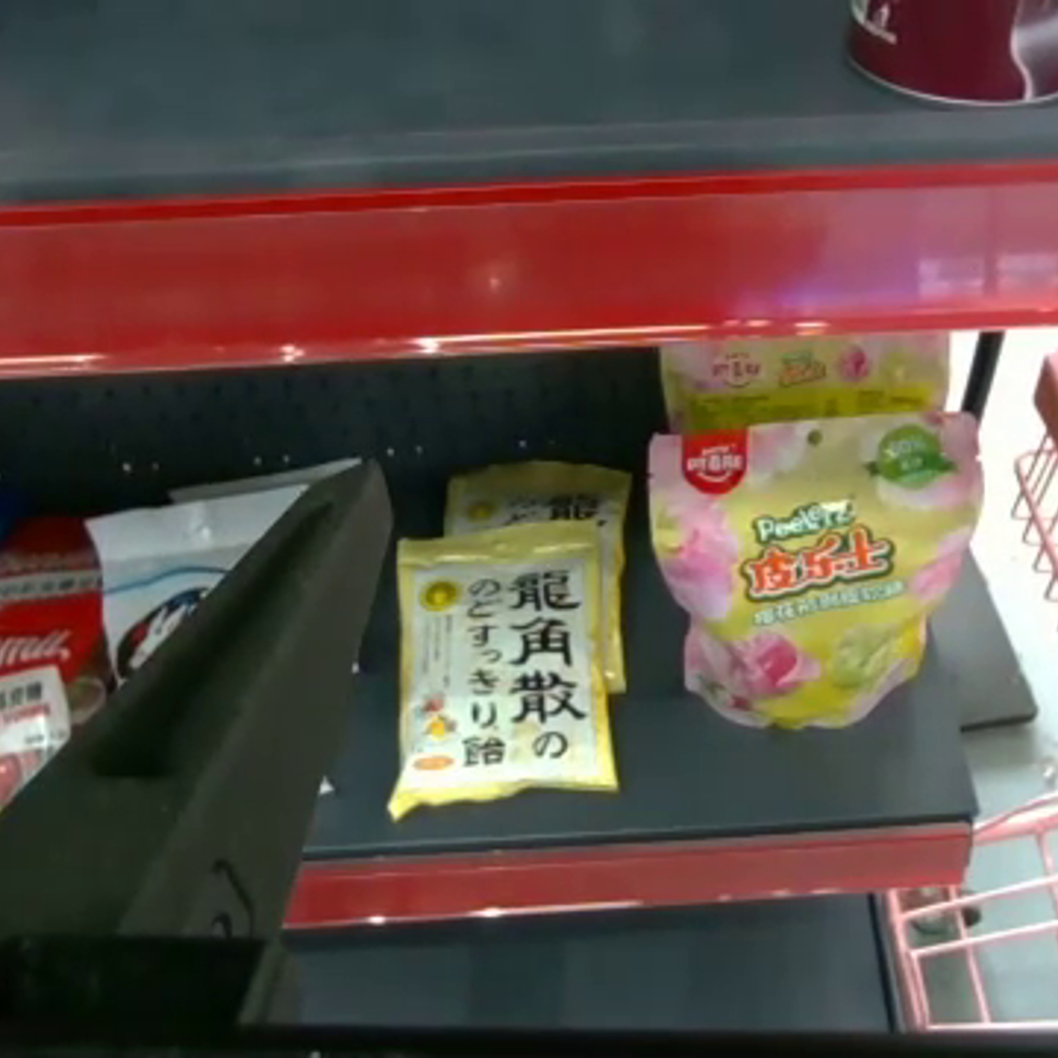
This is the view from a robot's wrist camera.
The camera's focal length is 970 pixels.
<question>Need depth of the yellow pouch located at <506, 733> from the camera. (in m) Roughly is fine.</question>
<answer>0.57 m</answer>
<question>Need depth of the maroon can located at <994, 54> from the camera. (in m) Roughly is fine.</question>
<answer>0.23 m</answer>
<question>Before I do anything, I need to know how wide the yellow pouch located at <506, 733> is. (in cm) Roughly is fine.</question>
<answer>12 cm</answer>
